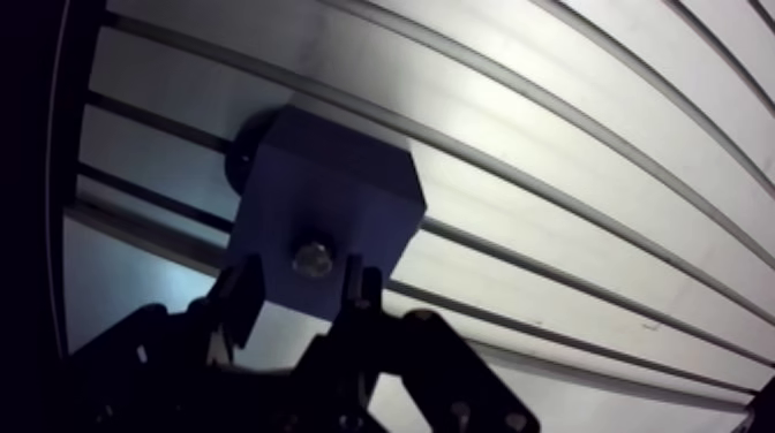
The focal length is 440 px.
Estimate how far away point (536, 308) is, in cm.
30.7
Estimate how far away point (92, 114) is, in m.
0.223
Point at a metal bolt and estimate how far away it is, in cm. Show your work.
Location: (313, 261)
Edges: (296, 251), (331, 269)
Size in pixels = √((331 - 296)² + (269 - 251)²) = 39 px
Real size ≈ 1.7 cm
Distance = focal length × real size / size in pixels = 440 × 1.7 / 39 = 19.2 cm
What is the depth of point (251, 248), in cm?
19.1
